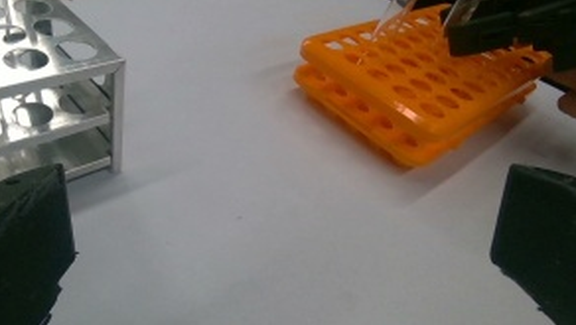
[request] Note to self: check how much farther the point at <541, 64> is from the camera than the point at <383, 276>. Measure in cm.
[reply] 17.0
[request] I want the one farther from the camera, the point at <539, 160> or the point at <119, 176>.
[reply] point at <539, 160>
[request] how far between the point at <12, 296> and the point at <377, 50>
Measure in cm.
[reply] 32.3
